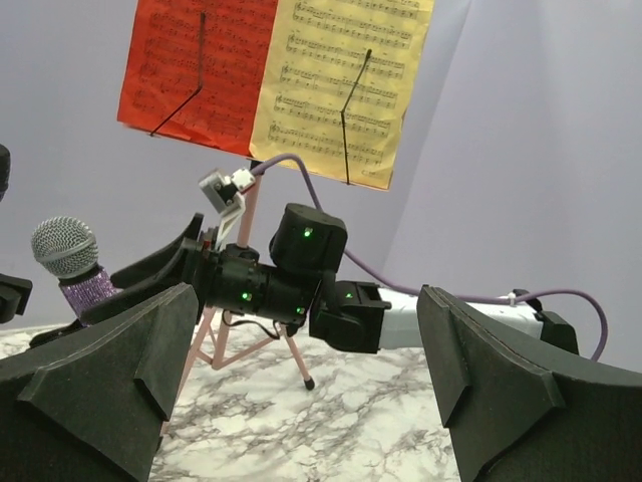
The separation between the fingertips and the purple glitter microphone at <63, 243> measures 29.9 cm.
In the left-right direction, the black microphone at <5, 158> is displaced from the claw by 29.1 cm to the left.
Ignoring sideways offset, the black microphone at <5, 158> is ahead of the fingertips along the approach axis by 21.5 cm.
